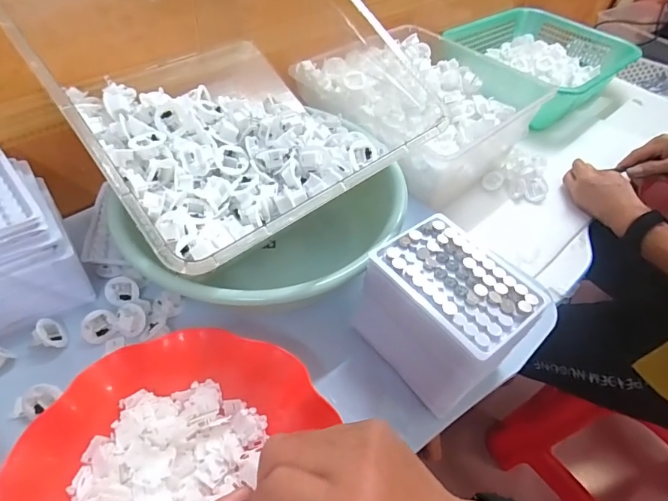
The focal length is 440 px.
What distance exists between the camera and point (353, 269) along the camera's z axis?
1.279 feet

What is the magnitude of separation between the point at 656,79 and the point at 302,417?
4.359 feet

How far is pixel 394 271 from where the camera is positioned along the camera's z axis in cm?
37.6

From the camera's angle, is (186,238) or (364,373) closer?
(186,238)

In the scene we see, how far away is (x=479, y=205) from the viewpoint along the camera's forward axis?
0.69 meters

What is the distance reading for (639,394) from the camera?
643 mm

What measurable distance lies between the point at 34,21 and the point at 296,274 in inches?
14.80

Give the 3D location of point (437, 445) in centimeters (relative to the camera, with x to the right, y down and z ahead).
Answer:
(24.1, 45.6, 102.6)

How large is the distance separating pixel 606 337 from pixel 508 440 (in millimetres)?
448

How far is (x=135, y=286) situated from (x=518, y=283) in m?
0.38

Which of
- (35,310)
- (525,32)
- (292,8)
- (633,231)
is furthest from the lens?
(525,32)

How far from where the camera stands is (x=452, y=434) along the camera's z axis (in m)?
1.11

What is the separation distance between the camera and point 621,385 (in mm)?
651

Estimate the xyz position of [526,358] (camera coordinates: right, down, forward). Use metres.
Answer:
(0.200, 0.113, 0.458)

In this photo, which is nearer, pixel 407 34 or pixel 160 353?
pixel 160 353

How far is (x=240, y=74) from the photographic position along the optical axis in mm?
582

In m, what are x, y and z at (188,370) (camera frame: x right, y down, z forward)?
(-0.126, 0.104, 0.383)

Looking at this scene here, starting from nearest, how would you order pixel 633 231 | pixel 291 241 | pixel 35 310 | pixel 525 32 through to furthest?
1. pixel 35 310
2. pixel 291 241
3. pixel 633 231
4. pixel 525 32

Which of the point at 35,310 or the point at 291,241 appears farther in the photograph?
the point at 291,241

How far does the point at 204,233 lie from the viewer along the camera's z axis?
0.38m

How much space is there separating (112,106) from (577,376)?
2.404ft

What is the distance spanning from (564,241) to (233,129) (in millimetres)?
497

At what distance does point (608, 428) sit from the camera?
3.708 feet
